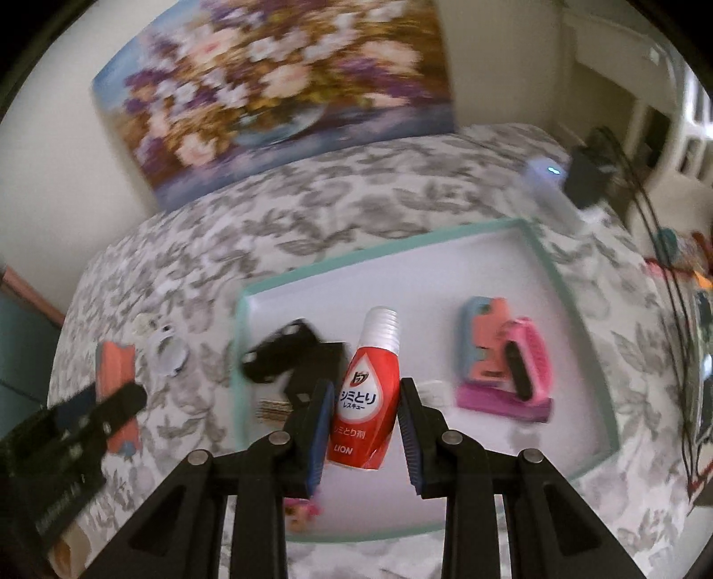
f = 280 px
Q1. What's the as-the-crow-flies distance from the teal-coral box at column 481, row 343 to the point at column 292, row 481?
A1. Best guess: 0.168 meters.

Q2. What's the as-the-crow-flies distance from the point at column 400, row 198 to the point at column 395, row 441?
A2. Best guess: 0.261 meters.

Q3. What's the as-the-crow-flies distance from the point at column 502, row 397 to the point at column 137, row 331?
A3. Best guess: 0.400 meters.

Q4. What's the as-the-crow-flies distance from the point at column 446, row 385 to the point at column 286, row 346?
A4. Best guess: 0.131 meters.

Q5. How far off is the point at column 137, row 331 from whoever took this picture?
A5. Maybe 0.262 meters.

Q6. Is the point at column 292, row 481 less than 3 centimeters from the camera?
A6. no

